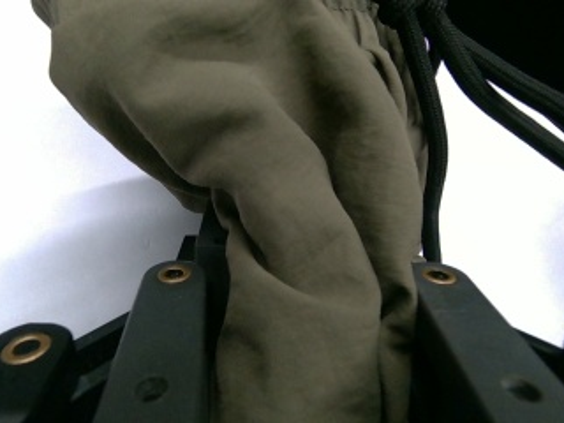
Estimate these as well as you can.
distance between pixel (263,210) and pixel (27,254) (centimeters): 11.2
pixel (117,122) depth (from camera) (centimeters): 7.3
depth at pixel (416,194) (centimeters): 7.8
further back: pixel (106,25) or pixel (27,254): pixel (27,254)
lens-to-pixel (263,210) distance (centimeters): 6.9
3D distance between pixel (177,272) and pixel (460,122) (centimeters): 30.7
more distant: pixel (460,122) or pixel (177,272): pixel (460,122)
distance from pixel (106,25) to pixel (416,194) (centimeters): 6.8
